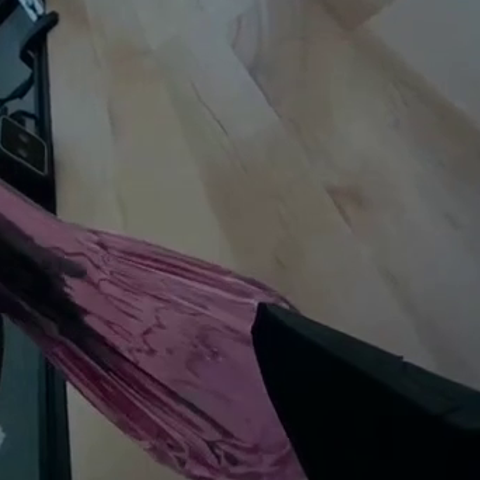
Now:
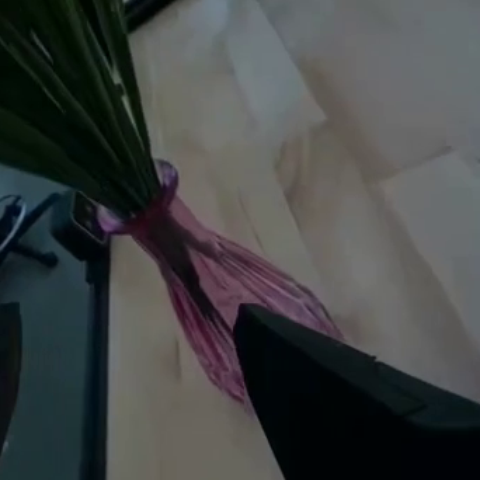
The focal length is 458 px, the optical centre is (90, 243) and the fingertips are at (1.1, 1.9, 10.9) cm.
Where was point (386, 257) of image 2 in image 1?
[386, 107]
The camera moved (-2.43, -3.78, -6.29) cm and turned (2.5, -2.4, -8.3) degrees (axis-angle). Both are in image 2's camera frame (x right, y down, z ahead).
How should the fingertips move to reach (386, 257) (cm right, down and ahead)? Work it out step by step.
Match in image 1: (386, 107)
Lens distortion: small
Without the rotation = (386, 107) rotated by (-2.5, 2.4, 8.3) degrees = (426, 171)
Disparity in y = 171 - 257 = -86 px
Pixels from centre = 171 - 243 = -72 px
Depth = (focal length · move down - pixels from centre · move ahead) / disparity = (458 · (-3.78) - (-72) · (-6.29)) / (-86) = (-1731.24 - 452.88) / (-86) = -2184.12 / (-86) = 25.4 cm
Right of the camera ≈ 16.6 cm
Down from the camera ≈ 0.8 cm
From the fingertips = (right, down, depth) - fingertips = (16.6, 0.8, 25.4) - (1.1, 1.9, 10.9) = (15.5, -1.1, 14.5) cm
Between the fingers? no
